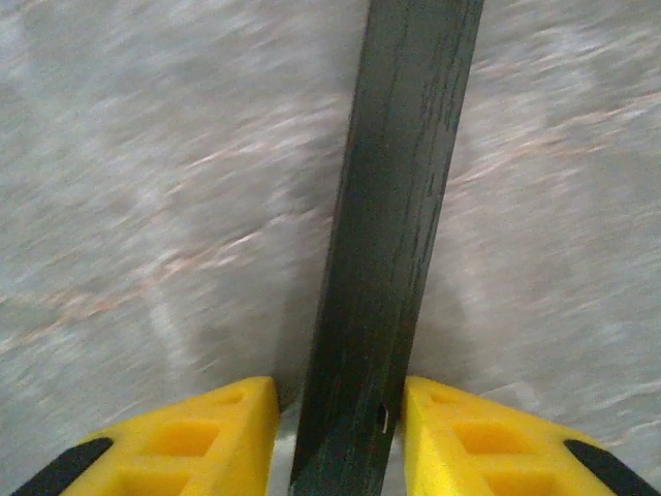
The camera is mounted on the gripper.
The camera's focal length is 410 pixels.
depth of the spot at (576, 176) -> about 8.5cm
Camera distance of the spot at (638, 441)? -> about 9.6cm
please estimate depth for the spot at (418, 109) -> about 7.5cm
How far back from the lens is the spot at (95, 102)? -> about 8.2cm
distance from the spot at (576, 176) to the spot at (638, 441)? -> about 6.6cm
